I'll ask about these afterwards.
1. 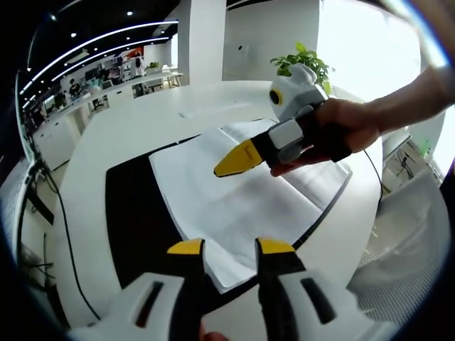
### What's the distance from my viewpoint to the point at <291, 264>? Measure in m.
About 0.070 metres from the camera.

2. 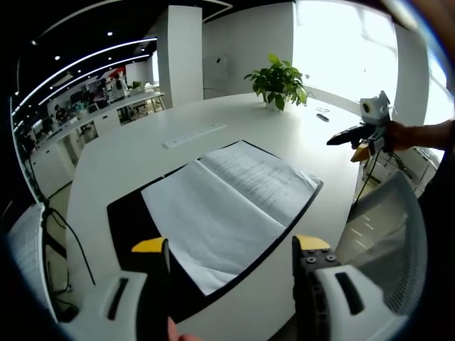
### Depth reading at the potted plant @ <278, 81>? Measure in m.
The depth is 0.723 metres.

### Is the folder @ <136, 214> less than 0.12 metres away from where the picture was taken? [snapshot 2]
No

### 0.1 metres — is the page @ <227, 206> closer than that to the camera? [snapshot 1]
No

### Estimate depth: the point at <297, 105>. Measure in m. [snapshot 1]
The point at <297, 105> sits about 0.163 metres away.

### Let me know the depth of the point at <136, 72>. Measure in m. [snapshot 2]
It's about 4.606 metres away.

